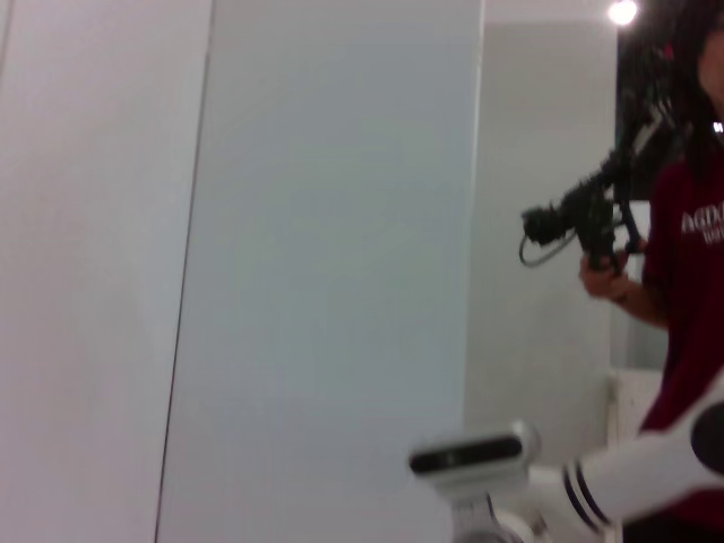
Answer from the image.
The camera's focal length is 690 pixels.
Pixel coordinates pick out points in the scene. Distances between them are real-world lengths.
Question: Any idea how far the point at (174, 277) is from the point at (285, 510)?
Answer: Just about 34.3 centimeters.

Question: Where in the image can you see a dark red shirt?
Answer: (690, 260)

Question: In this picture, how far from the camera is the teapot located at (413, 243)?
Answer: I can't find the teapot in this picture.

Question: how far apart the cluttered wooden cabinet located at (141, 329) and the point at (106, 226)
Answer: The camera can't see the cluttered wooden cabinet from here.

